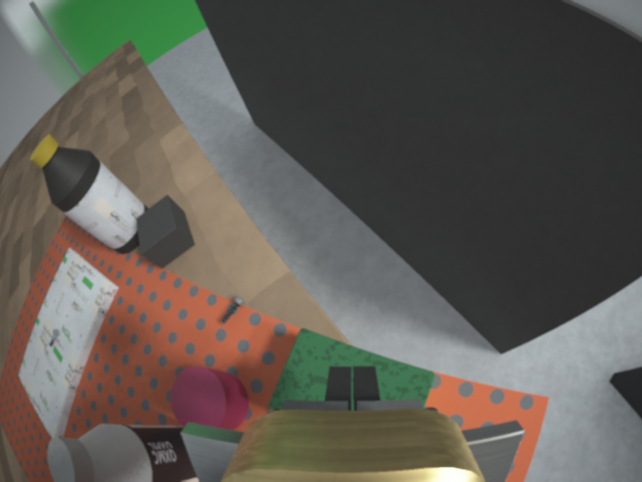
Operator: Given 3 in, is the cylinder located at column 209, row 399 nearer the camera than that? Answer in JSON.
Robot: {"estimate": false}
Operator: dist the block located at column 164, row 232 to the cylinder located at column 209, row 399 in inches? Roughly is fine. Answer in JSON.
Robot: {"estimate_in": 6}
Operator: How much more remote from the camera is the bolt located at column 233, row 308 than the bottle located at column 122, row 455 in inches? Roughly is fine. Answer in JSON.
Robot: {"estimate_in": 5}
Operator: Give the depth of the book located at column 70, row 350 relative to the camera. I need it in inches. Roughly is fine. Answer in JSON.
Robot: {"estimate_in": 10}
